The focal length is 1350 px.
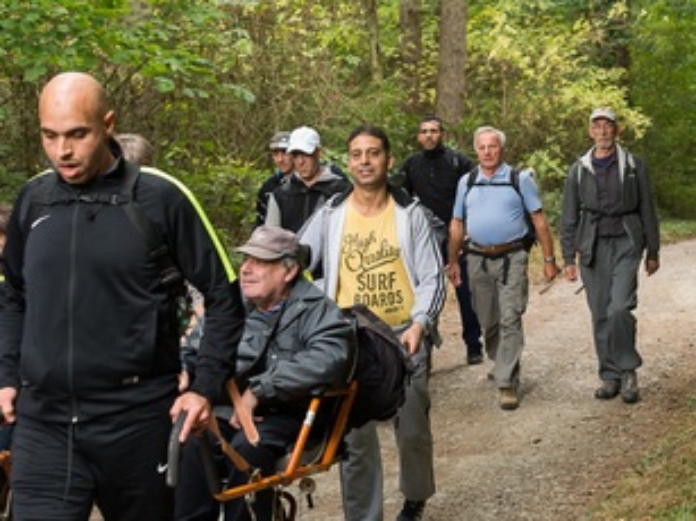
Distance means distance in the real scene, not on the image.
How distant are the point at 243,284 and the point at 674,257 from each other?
56.5 ft

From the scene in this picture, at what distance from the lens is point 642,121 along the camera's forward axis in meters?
26.2

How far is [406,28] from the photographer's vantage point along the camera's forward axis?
22157mm

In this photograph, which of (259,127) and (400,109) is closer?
(259,127)

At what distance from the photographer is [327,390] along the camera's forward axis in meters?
5.83

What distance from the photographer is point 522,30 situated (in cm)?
2424

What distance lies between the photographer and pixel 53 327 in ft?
15.9

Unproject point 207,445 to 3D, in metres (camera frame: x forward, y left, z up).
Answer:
(5.39, 0.56, -0.74)

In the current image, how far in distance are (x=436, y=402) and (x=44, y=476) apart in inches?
261

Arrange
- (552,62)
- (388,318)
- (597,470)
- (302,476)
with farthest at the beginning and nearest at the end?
(552,62) → (597,470) → (388,318) → (302,476)

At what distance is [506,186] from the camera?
11.3 metres

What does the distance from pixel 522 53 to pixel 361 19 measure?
182 inches

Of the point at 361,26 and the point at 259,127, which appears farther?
the point at 361,26

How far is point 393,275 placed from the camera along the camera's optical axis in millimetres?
7356

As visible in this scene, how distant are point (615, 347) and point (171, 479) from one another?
689 centimetres

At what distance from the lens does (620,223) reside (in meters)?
11.1

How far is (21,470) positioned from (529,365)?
832 cm

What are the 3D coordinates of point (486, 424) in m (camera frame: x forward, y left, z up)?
(10.28, -1.06, -1.26)

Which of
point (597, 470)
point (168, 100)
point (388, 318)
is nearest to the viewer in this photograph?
point (388, 318)

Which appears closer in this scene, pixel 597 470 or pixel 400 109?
pixel 597 470

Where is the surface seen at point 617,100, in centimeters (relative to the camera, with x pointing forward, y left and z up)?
(2493, -497, 294)

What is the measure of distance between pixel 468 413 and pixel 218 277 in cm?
597

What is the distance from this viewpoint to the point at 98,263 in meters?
4.83
